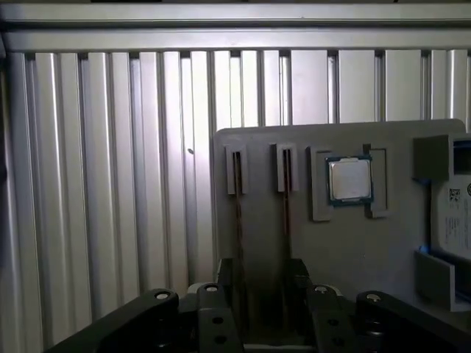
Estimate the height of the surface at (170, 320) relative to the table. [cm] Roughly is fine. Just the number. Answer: 13
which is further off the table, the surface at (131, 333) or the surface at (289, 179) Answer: surface at (131, 333)
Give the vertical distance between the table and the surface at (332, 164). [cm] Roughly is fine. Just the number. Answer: 2
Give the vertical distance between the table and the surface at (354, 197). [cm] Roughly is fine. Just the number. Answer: 2
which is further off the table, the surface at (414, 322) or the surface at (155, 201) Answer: surface at (414, 322)
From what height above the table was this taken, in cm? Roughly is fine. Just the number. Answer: 23
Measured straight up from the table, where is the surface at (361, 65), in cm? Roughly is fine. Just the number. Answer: 0
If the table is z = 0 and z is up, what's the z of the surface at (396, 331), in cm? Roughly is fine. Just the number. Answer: 14
